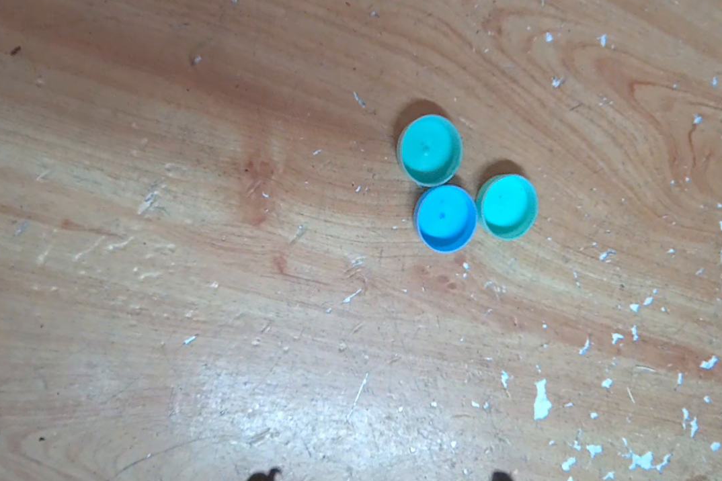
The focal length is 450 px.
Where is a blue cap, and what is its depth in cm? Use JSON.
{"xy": [444, 219], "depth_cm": 19.4}
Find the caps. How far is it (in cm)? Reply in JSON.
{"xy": [508, 206], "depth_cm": 19.9}
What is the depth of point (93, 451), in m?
0.178
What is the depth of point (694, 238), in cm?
22.9
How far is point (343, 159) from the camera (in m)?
0.182
